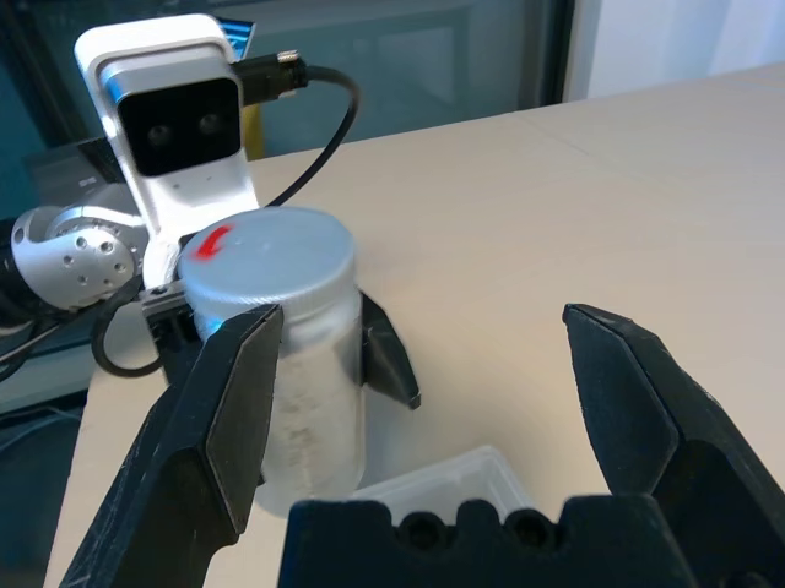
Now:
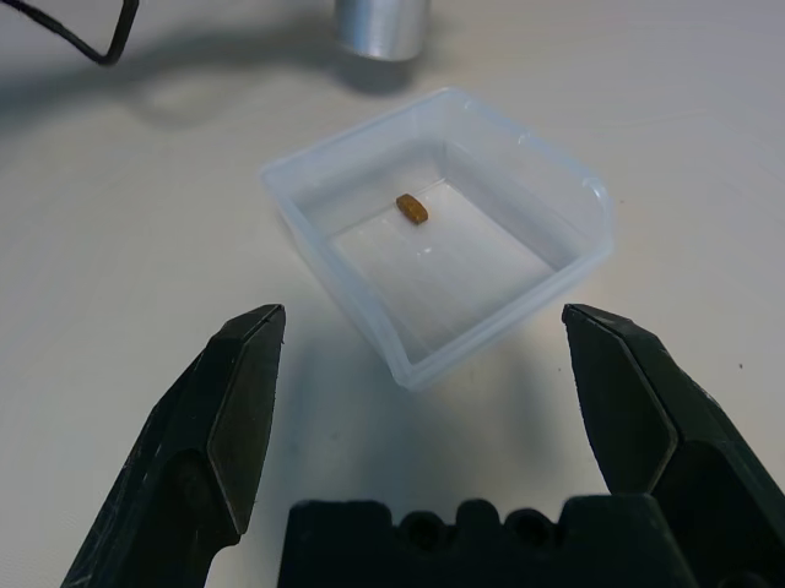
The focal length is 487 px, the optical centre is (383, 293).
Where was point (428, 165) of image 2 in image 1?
[463, 490]
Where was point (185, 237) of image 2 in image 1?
hidden
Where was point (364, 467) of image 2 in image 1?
out of view
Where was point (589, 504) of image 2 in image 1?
on the gripper
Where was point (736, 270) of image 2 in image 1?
out of view
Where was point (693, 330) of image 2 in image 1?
out of view
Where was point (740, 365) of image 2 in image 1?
out of view
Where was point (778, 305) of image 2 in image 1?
out of view
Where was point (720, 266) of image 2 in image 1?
out of view
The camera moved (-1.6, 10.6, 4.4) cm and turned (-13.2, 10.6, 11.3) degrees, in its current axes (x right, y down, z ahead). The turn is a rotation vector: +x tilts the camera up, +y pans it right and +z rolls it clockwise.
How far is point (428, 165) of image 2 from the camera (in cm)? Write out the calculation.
In image 1: (463, 490)
Lens distortion: small
Without the rotation = (463, 490) rotated by (13.2, -10.6, -11.3) degrees = (394, 358)
Disparity in y = 358 − 165 = 193 px
Pixels from centre = 358 − 293 = 65 px
Depth = (focal length × move down − pixels from centre × move ahead) ÷ disparity = (487 × 10.6 − 65 × 4.4) ÷ 193 = (5162.2 − 286) ÷ 193 = 4876.2 ÷ 193 = 25.3 cm
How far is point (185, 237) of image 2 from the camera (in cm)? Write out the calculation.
In image 1: hidden, so can't triangulate
Estimated depth ≈ 23.1 cm
